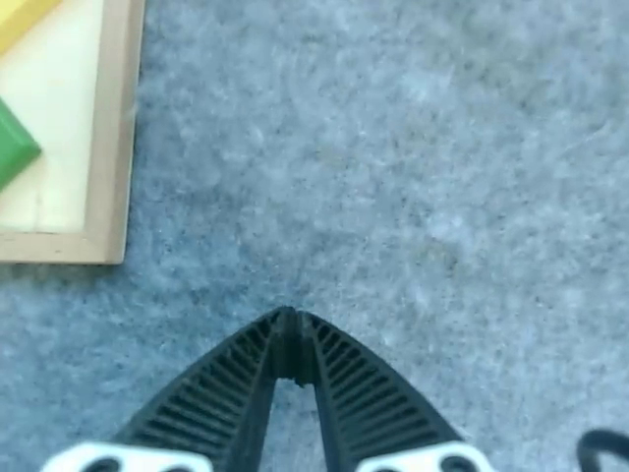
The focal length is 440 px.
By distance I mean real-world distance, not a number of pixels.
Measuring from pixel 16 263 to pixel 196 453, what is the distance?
106 millimetres

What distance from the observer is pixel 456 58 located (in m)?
0.14

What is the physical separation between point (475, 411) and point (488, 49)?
4.27 inches

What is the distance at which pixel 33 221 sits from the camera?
0.469ft

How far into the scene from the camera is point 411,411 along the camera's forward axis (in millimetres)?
89

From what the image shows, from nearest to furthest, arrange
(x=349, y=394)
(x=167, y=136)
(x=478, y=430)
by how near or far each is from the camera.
(x=349, y=394)
(x=478, y=430)
(x=167, y=136)

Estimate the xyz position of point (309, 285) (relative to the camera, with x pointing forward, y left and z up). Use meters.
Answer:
(0.134, 0.005, -0.015)

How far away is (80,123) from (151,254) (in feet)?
0.16

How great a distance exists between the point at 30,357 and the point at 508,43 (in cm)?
17.9

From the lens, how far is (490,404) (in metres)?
0.12

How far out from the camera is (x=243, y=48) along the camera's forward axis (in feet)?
0.48

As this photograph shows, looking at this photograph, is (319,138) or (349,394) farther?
(319,138)

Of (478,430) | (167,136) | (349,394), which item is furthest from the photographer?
(167,136)

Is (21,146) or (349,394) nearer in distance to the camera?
(349,394)

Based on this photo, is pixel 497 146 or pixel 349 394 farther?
pixel 497 146

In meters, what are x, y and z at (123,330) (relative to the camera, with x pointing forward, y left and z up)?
(0.138, 0.063, -0.029)

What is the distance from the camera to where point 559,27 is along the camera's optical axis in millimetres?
137

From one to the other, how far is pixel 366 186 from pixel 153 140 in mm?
71

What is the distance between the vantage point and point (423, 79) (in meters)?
0.14

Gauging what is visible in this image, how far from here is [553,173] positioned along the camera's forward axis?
13.2 cm

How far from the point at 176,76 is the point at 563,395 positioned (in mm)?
152

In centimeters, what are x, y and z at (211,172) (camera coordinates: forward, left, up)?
(14.1, 3.6, 2.0)

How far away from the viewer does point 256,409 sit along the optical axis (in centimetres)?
9.4
